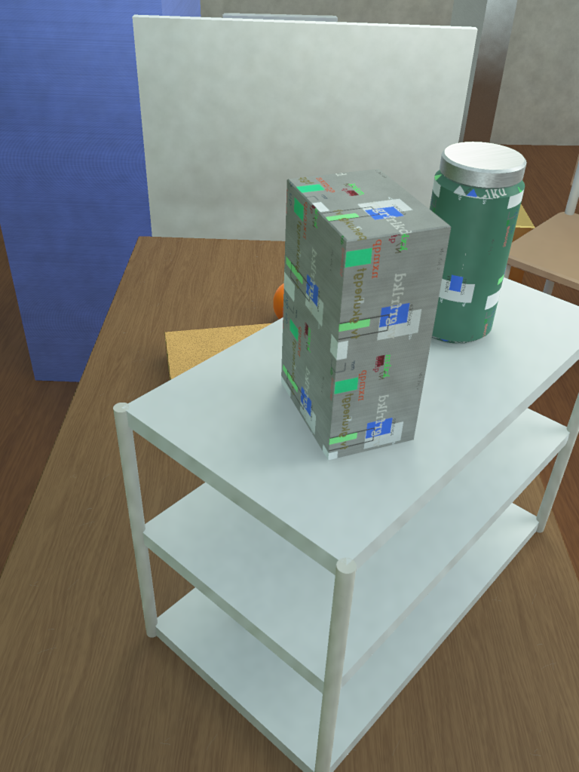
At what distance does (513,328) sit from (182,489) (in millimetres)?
431

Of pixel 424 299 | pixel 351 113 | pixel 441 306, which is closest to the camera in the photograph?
pixel 424 299

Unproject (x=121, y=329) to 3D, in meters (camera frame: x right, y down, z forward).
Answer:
(-0.263, -0.089, 1.147)

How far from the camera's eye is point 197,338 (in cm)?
105.9

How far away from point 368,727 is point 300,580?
0.16 meters

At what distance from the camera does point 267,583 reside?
0.59 metres

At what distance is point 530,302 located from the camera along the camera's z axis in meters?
0.69

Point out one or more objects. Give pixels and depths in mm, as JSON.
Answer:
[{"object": "box", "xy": [359, 307], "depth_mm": 437}]

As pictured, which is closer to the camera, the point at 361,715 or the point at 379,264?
the point at 379,264

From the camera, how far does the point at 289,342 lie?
1.760ft

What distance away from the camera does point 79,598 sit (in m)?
0.75

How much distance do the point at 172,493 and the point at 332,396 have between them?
1.458ft

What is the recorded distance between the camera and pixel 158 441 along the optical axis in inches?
20.86

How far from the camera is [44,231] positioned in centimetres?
197.0

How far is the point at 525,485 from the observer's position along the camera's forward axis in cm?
69.6

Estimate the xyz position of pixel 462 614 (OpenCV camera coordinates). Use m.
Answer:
(0.173, 0.229, 0.733)

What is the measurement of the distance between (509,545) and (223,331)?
0.50 meters

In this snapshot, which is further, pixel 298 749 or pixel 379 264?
pixel 298 749
